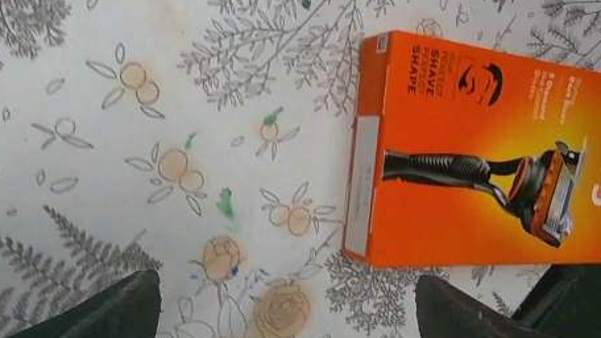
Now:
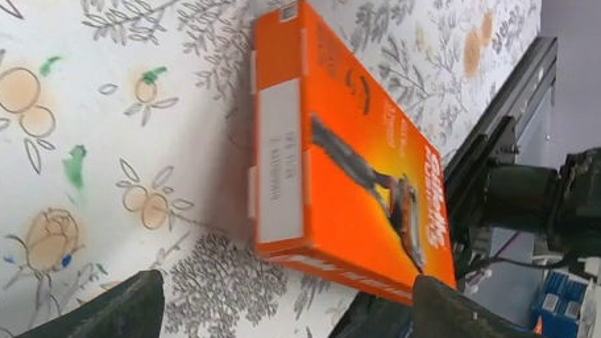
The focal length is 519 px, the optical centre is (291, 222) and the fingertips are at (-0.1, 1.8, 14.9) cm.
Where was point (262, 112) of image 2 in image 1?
[357, 139]
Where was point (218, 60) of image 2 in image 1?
[331, 82]
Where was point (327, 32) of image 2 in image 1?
[429, 44]
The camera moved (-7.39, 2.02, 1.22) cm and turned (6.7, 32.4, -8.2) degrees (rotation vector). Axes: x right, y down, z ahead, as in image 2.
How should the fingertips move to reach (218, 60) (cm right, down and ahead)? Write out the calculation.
Match in image 1: (331, 82)
Lens distortion: small
Without the rotation = (331, 82) rotated by (-6.7, -32.4, 8.2) degrees = (38, 119)
Disparity in x = 38 - 218 = -180 px
Pixels from centre = 38 - 291 = -253 px
Depth = (focal length · move right - pixels from centre · move ahead) / disparity = (519 · (-7.39) - (-253) · 1.22) / (-180) = (-3835.41 - (-308.66)) / (-180) = -3526.75 / (-180) = 19.6 cm
Right of the camera = (x - centre x) · depth / focal length = (218 - 291) · 19.6 / 519 = -2.8 cm
Down from the camera = (y - centre y) · depth / focal length = (60 - 222) · 19.6 / 519 = -6.1 cm
From the fingertips = (right, down, depth) - fingertips = (-2.8, -6.1, 19.6) - (-0.1, 1.8, 14.9) = (-2.7, -7.9, 4.7) cm
Is that point where the fingertips would close? no
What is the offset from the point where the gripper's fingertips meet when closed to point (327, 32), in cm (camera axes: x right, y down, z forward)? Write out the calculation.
Match in image 1: (429, 44)
Lens distortion: small
Without the rotation = (429, 44) rotated by (-6.7, -32.4, 8.2) degrees = (148, 110)
Disparity in x = 148 - 327 = -179 px
Pixels from centre = 148 - 291 = -143 px
Depth = (focal length · move right - pixels from centre · move ahead) / disparity = (519 · (-7.39) - (-143) · 1.22) / (-179) = (-3835.41 - (-174.46)) / (-179) = -3660.95 / (-179) = 20.5 cm
Right of the camera = (x - centre x) · depth / focal length = (327 - 291) · 20.5 / 519 = 1.4 cm
Down from the camera = (y - centre y) · depth / focal length = (32 - 222) · 20.5 / 519 = -7.5 cm
From the fingertips = (right, down, depth) - fingertips = (1.4, -7.5, 20.5) - (-0.1, 1.8, 14.9) = (1.5, -9.3, 5.6) cm
Is that point where the fingertips would close? no
